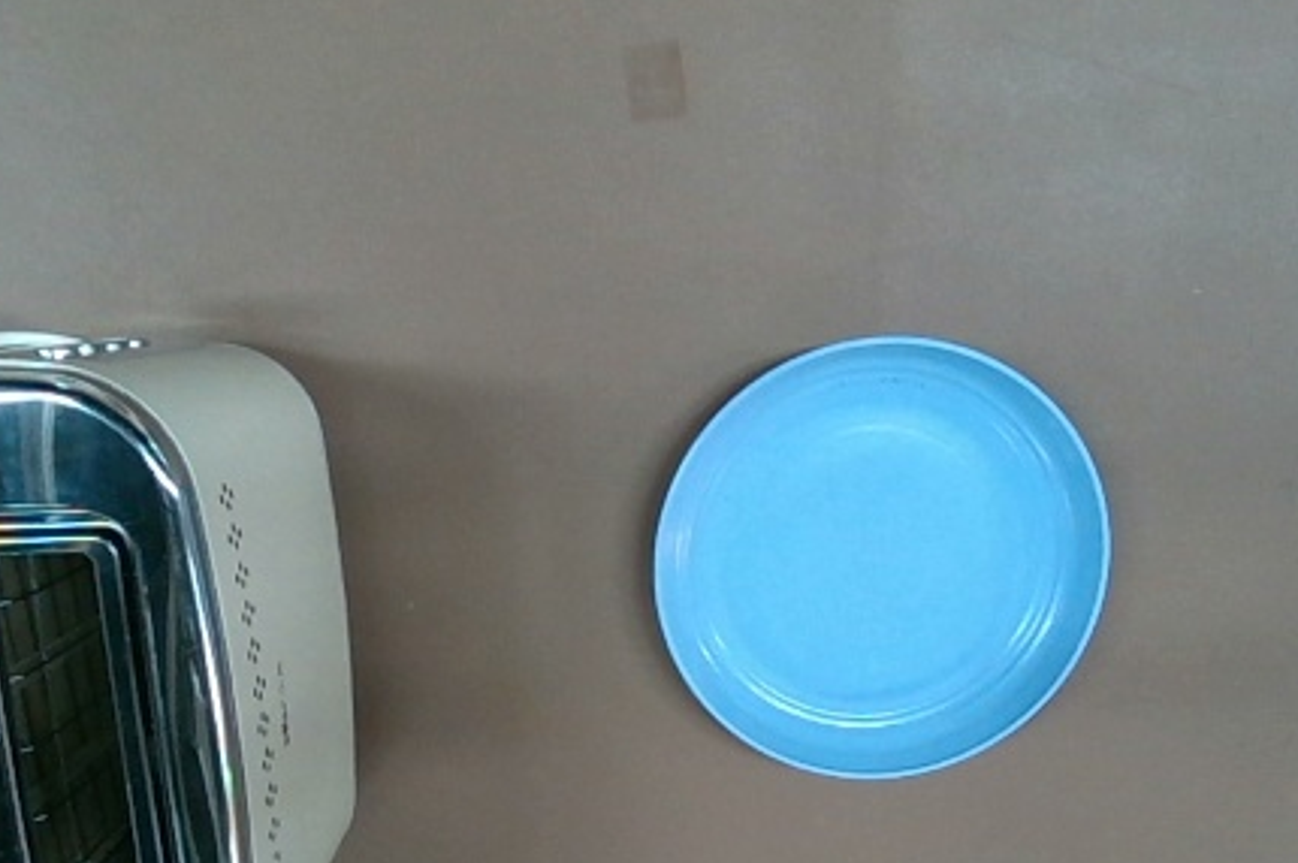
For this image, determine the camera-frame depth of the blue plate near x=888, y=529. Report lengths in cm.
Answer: It's roughly 52.4 centimeters from the lens.
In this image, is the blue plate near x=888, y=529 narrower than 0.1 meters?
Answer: No
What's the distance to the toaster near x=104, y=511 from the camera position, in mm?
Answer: I'd say 347 millimeters.
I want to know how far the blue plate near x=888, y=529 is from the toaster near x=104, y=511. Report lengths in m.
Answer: That's roughly 0.330 meters.
